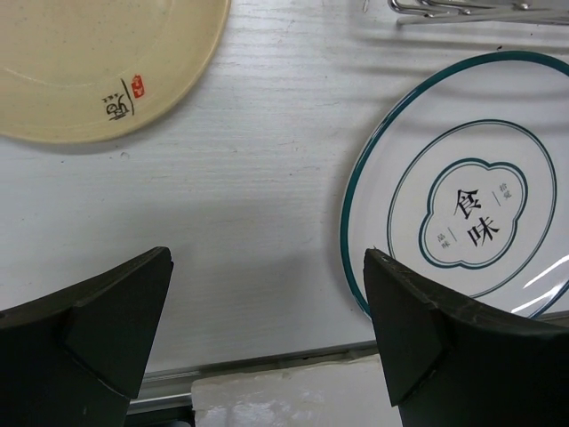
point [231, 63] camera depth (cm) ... 16.9
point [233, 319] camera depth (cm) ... 21.1
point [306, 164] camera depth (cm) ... 19.0
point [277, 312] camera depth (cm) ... 21.5
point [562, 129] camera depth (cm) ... 21.1
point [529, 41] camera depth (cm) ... 19.3
